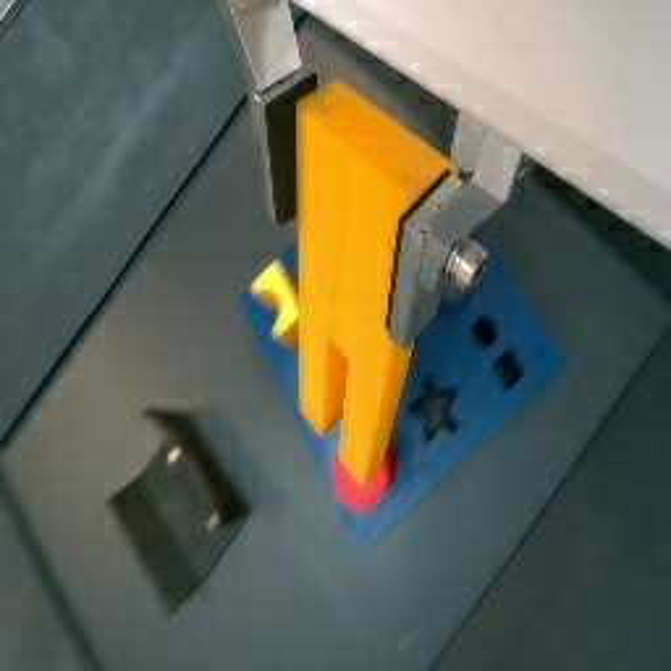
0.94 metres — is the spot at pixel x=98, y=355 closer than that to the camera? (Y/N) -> Y
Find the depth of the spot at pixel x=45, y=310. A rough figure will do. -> around 0.50 metres
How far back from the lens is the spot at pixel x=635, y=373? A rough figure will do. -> around 0.40 metres
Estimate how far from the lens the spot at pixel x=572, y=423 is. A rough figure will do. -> around 0.40 metres
